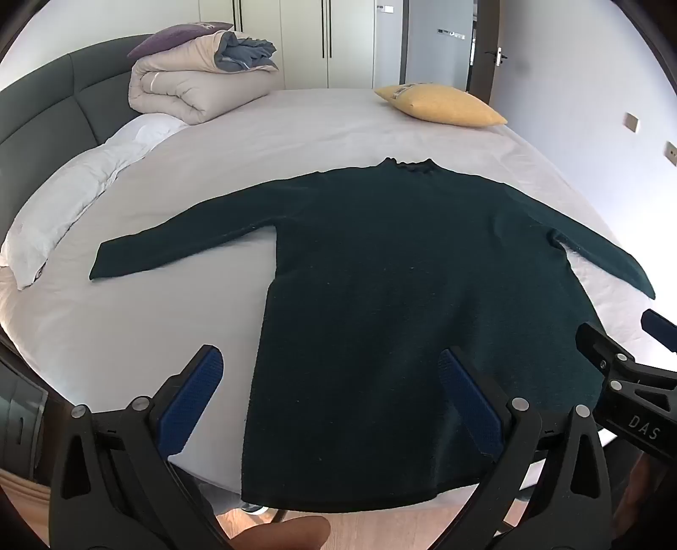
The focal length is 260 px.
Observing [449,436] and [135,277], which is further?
[135,277]

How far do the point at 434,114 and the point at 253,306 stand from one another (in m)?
0.89

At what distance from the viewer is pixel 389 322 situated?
294 mm

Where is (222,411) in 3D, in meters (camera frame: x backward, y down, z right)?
(-0.239, 0.149, -0.117)

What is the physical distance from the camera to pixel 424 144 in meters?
0.70

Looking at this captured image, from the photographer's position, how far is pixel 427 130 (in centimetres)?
79.6

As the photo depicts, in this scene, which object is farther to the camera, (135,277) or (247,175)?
(247,175)

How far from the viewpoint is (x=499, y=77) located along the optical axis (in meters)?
1.58

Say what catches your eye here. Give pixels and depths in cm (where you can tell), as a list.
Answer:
- dark headboard (51, 106)
- white quilt (71, 203)
- dark green long-sleeved sweater (402, 262): 35.2 cm

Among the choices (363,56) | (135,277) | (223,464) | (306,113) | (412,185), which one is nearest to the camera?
(223,464)

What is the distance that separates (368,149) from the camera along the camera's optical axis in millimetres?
650

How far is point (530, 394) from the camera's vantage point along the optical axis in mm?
208

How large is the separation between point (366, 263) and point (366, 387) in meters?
0.17

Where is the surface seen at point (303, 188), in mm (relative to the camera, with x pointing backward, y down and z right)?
(-487, -163, -54)

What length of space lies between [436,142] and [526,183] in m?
0.32

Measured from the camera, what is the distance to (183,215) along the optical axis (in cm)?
46.0

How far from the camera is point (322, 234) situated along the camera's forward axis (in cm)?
39.9

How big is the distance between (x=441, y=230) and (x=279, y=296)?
270mm
